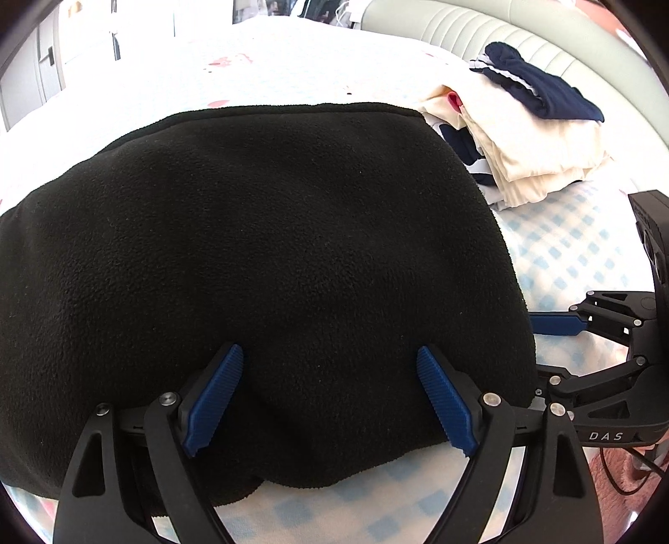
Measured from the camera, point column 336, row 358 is 10.8 cm away.
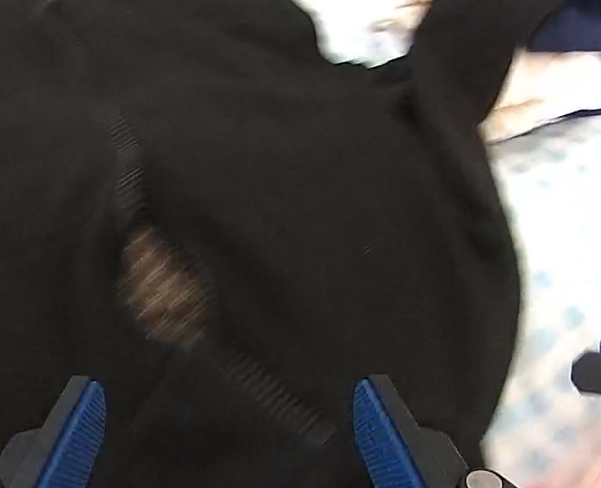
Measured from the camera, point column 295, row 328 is 23.9 cm away.
